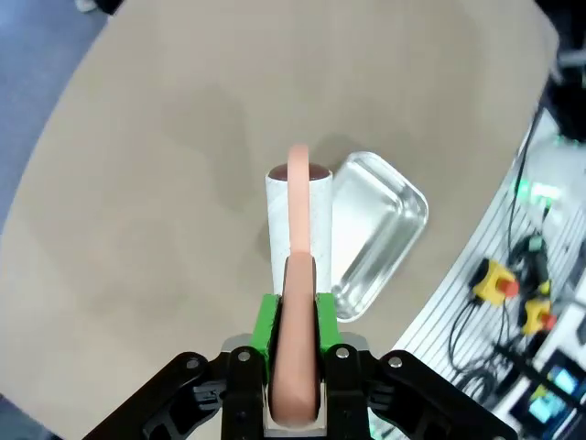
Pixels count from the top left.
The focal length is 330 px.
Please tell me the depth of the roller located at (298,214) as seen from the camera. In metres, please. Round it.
0.18 m

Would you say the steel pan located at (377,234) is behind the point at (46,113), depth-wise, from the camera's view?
Nope

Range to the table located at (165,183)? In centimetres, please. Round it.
38 cm

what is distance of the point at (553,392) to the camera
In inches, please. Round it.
17 in

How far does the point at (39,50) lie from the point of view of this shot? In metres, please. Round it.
0.98 m

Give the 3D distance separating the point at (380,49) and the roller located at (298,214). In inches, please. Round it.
13 in

